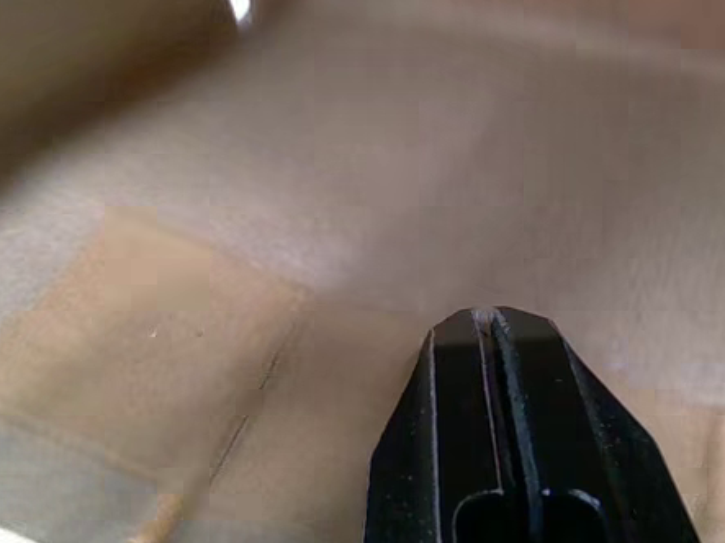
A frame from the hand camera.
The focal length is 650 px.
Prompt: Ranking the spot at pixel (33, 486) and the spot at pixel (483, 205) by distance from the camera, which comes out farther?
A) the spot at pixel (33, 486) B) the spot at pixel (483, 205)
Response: B

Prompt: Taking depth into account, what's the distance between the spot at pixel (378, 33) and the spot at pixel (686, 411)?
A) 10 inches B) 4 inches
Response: B

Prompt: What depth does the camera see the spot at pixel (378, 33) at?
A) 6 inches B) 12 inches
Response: A

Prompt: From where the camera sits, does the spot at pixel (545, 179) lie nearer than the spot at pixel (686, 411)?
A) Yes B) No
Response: B

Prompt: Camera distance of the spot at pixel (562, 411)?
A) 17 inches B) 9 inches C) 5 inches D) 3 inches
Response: D

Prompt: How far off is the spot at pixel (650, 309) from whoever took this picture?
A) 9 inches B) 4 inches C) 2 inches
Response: B

